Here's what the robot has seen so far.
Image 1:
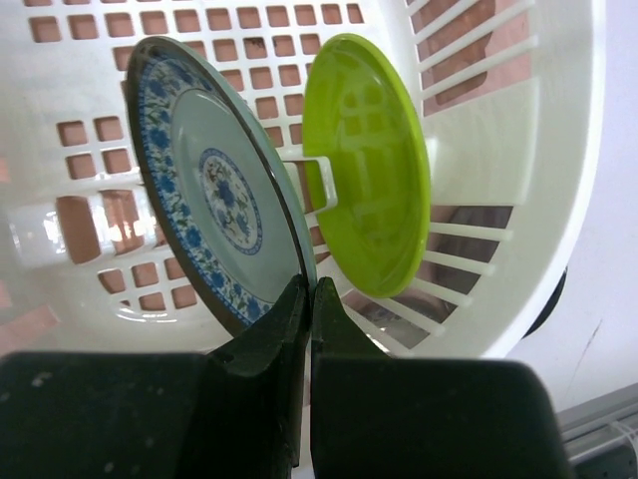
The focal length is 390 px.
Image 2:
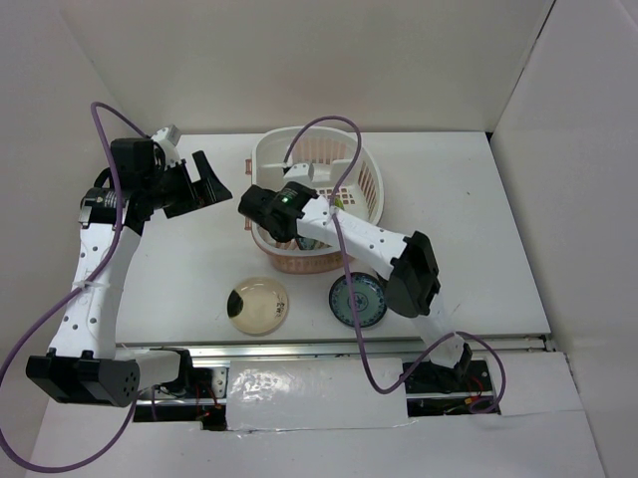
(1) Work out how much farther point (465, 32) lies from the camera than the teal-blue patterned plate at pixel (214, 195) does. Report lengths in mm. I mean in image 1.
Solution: 63
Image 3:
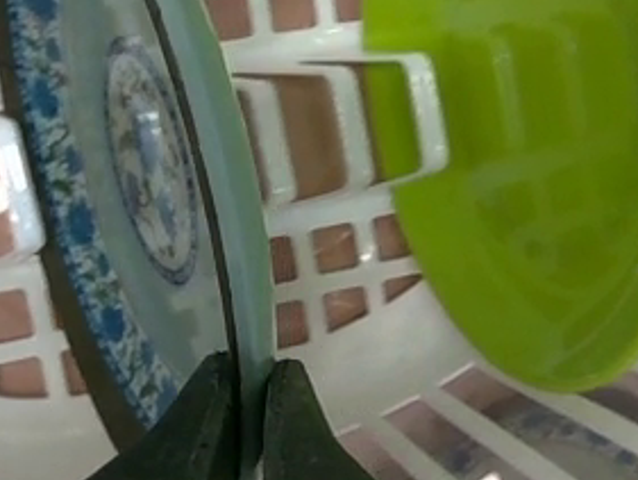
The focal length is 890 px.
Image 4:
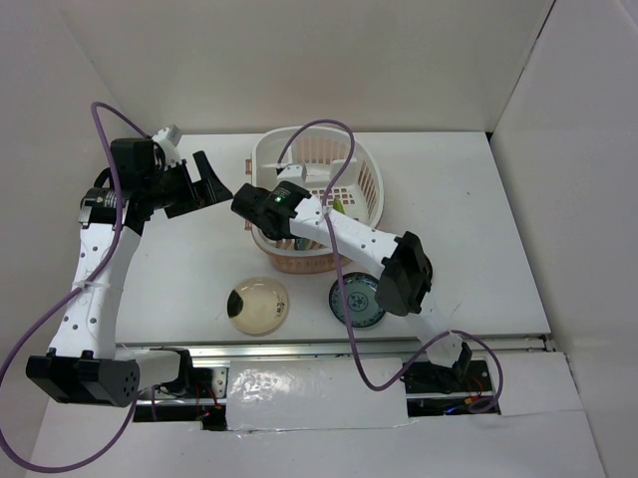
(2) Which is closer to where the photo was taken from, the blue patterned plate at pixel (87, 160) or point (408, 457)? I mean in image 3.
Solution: blue patterned plate at pixel (87, 160)
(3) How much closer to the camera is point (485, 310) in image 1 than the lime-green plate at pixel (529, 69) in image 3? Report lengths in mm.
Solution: 30
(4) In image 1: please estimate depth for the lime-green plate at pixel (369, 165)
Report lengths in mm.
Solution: 230
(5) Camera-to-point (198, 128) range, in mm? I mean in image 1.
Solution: 180
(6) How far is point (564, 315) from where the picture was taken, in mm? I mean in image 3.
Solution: 220
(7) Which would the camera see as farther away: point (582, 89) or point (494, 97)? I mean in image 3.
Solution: point (494, 97)
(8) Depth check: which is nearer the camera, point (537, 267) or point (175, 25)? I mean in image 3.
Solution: point (175, 25)
